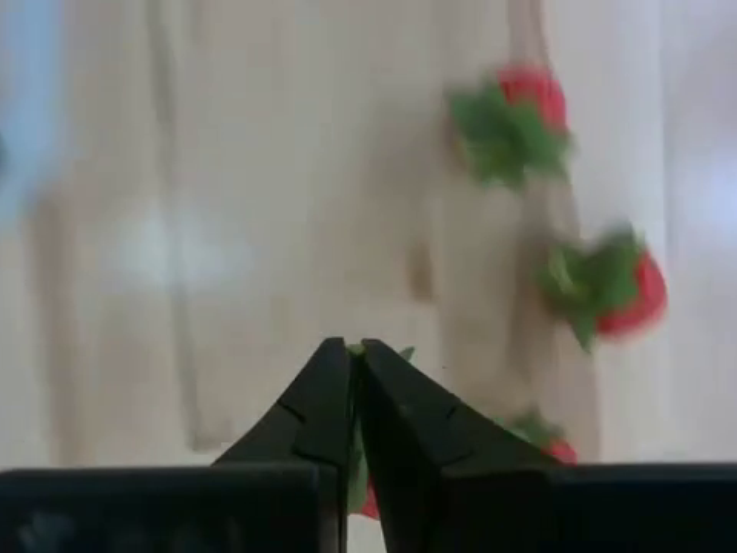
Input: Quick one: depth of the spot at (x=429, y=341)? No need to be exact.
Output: ~18 cm
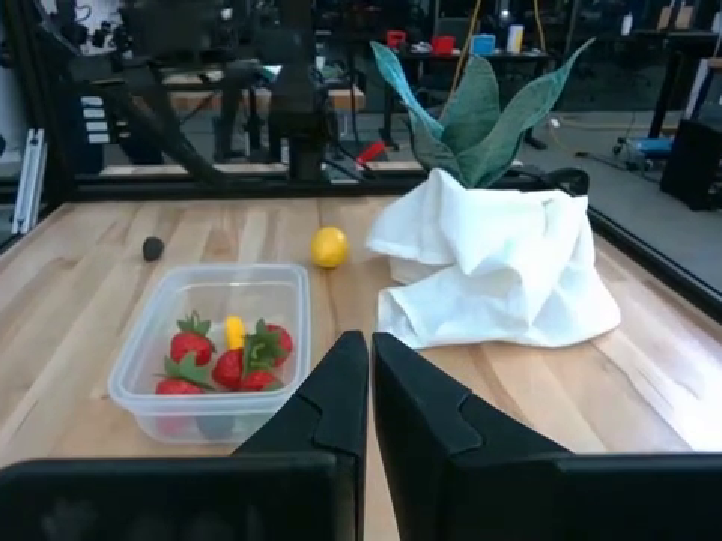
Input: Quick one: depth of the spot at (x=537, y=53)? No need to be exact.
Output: ~425 cm
